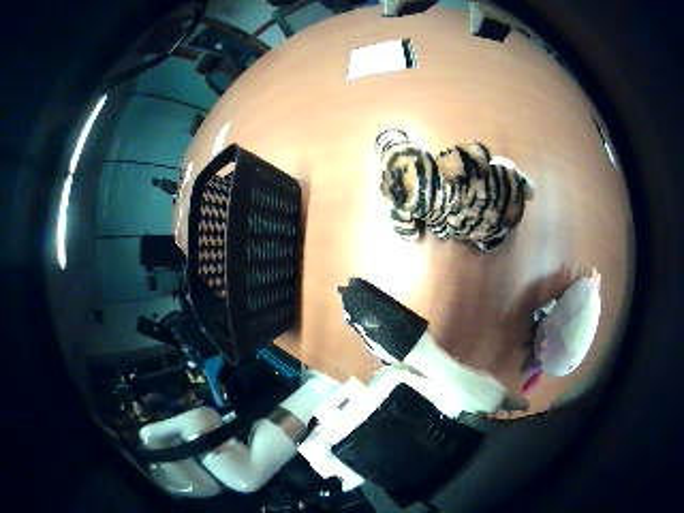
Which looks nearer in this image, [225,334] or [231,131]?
[225,334]

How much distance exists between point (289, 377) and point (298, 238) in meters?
0.427

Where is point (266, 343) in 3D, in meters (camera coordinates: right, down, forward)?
(-0.128, 0.163, 0.247)

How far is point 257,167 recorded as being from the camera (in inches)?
8.04

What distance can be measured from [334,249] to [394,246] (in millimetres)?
98

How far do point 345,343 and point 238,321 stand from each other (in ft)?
0.589

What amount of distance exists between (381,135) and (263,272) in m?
0.246

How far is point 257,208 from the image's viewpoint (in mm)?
217

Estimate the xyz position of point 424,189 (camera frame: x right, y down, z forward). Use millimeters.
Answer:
(74, -54, 122)

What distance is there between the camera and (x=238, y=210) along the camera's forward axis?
18.7cm

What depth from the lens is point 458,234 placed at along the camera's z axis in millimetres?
153

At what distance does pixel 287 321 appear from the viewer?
0.298 metres

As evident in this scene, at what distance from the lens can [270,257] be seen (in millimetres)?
254

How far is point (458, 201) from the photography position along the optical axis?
0.405 feet

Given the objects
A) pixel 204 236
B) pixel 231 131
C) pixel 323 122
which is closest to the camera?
pixel 323 122

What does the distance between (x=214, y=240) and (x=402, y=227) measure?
1.588ft

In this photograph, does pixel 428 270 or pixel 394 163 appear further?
pixel 428 270

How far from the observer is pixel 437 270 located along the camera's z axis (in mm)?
189

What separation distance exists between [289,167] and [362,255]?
24.9cm

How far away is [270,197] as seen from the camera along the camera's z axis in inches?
9.30

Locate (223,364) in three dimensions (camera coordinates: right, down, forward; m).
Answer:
(-0.457, 0.450, 0.462)

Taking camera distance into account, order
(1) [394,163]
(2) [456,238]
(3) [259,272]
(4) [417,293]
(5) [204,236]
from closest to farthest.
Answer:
(1) [394,163] < (2) [456,238] < (4) [417,293] < (3) [259,272] < (5) [204,236]

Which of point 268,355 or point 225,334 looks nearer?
point 225,334
